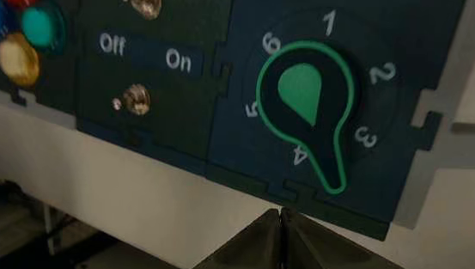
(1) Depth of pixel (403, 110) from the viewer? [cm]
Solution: approx. 15.4 centimetres
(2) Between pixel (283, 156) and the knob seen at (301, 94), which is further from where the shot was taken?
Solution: pixel (283, 156)
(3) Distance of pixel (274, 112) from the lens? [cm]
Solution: approx. 15.8 centimetres
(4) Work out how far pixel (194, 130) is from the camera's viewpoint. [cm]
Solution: approx. 20.3 centimetres
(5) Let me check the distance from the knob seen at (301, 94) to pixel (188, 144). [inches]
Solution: approx. 3.2 inches
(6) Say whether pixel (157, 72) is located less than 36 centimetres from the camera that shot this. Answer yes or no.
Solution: yes
